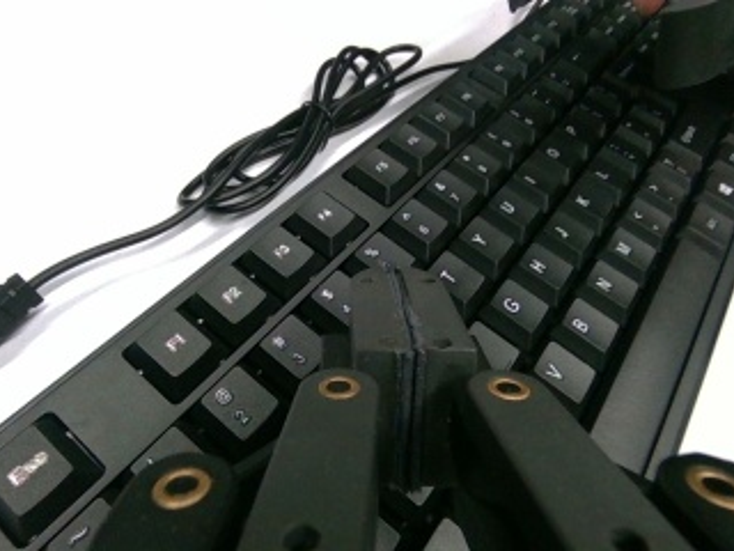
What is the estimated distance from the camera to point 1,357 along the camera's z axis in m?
0.130

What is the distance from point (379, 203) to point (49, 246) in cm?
10.5

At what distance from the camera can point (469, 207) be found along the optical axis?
16.4 cm

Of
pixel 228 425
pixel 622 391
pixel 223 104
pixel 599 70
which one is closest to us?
pixel 228 425

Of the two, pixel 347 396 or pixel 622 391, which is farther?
pixel 622 391

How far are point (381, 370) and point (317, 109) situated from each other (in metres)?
0.143

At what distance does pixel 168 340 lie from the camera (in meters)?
0.118

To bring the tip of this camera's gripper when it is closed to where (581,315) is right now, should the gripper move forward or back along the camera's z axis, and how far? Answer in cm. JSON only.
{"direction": "forward", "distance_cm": 3.3}

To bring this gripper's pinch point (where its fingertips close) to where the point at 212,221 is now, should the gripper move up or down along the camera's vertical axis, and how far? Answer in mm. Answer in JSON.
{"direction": "up", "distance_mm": 26}

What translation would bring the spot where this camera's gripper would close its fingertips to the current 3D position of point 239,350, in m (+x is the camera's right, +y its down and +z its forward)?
(-0.037, 0.011, 0.009)

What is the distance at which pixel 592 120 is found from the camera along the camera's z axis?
0.203 m

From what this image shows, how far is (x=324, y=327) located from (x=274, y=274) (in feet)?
0.065

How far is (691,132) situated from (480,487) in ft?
0.694

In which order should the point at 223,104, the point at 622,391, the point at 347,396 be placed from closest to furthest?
the point at 347,396, the point at 622,391, the point at 223,104

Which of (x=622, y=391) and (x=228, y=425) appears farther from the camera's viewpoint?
(x=622, y=391)

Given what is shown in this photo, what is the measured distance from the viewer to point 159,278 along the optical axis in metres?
0.152

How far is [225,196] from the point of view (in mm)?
162

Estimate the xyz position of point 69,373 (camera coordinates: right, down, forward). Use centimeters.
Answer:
(-6.9, 2.3, 11.2)

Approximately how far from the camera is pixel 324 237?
14.4 centimetres

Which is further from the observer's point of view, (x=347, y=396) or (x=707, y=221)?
(x=707, y=221)

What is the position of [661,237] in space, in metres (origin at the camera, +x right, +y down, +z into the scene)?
(0.099, -0.013, 0.171)

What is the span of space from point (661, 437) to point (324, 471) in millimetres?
117

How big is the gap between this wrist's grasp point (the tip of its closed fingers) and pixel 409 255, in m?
0.035

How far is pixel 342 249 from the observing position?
14.8cm

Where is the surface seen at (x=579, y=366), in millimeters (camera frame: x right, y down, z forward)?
(57, 24, 136)

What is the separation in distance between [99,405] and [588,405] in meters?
0.124

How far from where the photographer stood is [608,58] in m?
0.240
